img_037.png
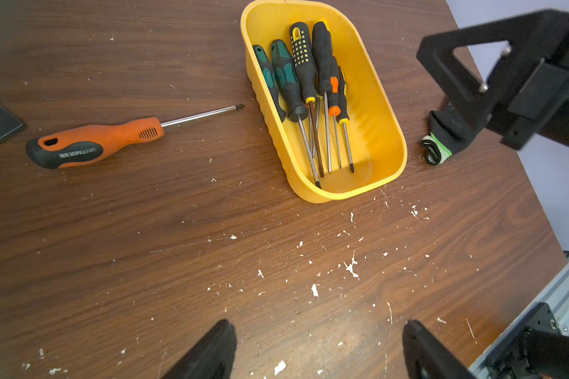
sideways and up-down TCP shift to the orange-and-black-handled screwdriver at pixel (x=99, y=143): Left by 20 cm, up by 4 cm
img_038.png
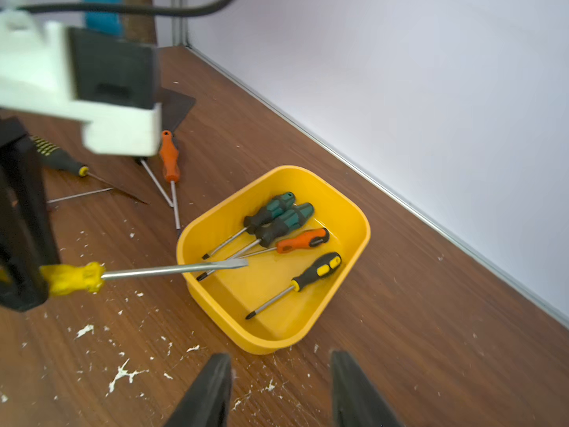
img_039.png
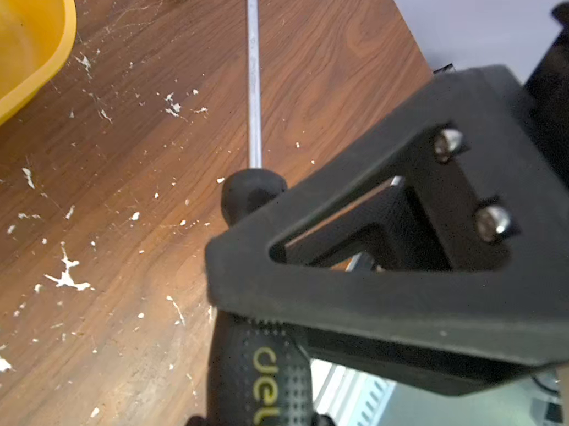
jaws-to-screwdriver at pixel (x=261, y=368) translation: Right by 0 cm, up by 2 cm, back by 0 cm
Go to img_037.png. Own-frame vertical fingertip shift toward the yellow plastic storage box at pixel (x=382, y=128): Up
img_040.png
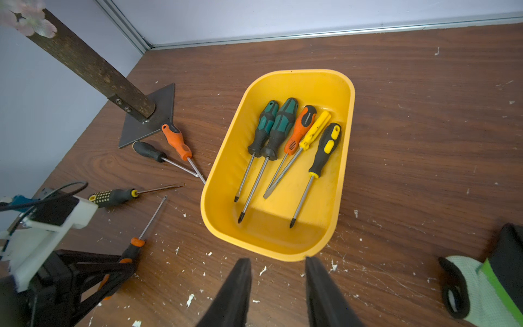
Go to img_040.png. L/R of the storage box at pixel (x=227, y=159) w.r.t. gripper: Left
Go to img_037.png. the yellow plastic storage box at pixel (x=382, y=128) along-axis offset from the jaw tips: 26 cm
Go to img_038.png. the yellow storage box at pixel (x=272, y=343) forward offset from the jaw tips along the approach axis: 11 cm
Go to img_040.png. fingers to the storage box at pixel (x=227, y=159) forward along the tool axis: 18 cm
